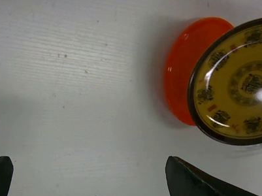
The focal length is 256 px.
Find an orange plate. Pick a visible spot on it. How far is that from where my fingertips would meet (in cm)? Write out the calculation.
Where the fingertips would meet: pixel (87, 162), depth ≈ 14.9 cm
Orange plate: pixel (183, 72), depth ≈ 35.1 cm
Forward = object depth - fingertip depth = 35.1 - 14.9 = 20.2 cm
Right of the fingertips ≈ 12.5 cm
Down from the fingertips ≈ -10.2 cm
Straight-line distance = √(forward² + right² + down²) = √(20.2² + 12.5² + (-10.2)²) = 25.9 cm
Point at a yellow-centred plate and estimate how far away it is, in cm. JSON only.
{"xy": [252, 78], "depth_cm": 29.5}
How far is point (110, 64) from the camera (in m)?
0.311
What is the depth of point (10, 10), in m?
0.251
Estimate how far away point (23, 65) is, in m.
0.270
